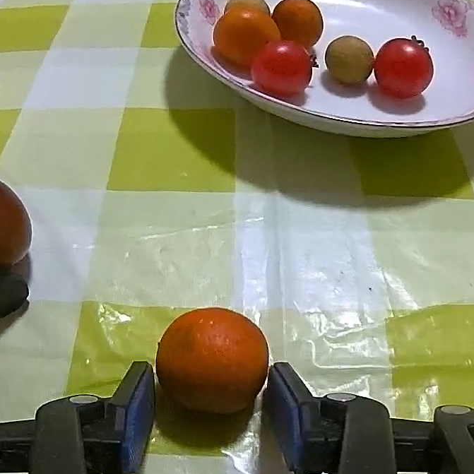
<question>How wide do my fingers need to spread to hold the orange fruit at pixel (x=212, y=359)? Roughly is fine.</question>
<answer>Somewhere near 1 inch.</answer>
<question>Which has more distance from the camera: the dark red tomato at pixel (x=404, y=66) or the orange fruit at pixel (x=212, y=359)?</question>
<answer>That's the dark red tomato.</answer>
<question>From this vantage point, how far off is the white flowered plate? Roughly is fine.</question>
<answer>It's about 12 inches away.</answer>
